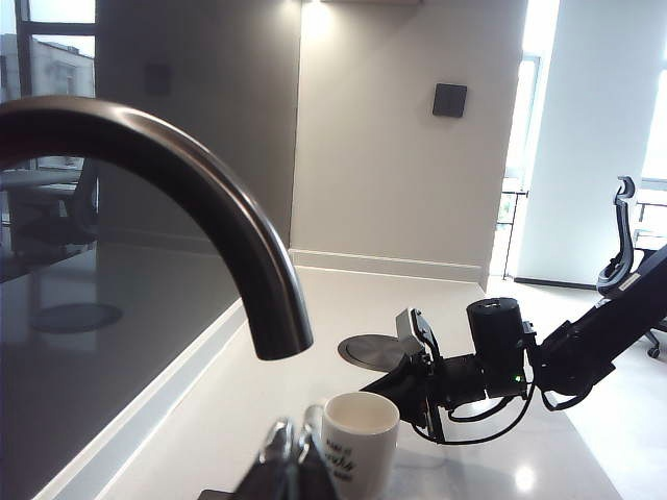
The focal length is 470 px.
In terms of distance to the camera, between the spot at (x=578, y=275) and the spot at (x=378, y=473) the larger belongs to the spot at (x=578, y=275).
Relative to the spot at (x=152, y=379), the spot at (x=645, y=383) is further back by 181.5 centimeters.
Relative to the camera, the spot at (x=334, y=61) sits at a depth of 129.0 centimeters.
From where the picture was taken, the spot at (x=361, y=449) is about 47.5 centimeters away.
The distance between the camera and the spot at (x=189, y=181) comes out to 17.1 centimeters.
